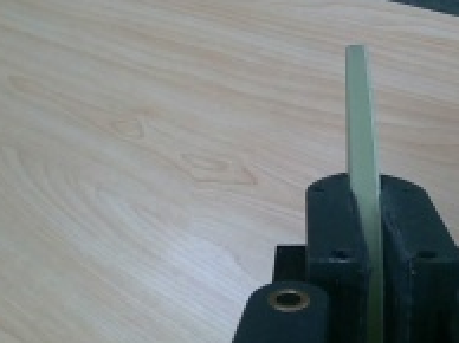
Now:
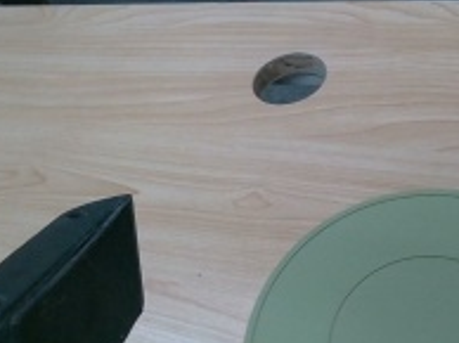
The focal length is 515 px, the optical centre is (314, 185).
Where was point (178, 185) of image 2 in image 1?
hidden
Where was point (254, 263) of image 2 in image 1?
out of view
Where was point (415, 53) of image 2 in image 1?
out of view
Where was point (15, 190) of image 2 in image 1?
[226, 186]
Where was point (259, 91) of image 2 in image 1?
out of view
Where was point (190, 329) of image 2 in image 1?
out of view
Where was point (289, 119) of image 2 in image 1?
out of view
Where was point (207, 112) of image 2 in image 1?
[425, 144]
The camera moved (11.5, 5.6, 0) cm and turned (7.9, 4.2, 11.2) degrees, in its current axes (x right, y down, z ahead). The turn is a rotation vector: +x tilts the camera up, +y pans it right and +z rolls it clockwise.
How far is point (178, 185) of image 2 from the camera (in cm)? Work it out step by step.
Match in image 1: hidden, so can't triangulate
Depth by eye ≈ 30.0 cm
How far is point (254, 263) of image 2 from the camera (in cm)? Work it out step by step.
Match in image 1: out of view, so can't triangulate
Depth by eye ≈ 25.6 cm
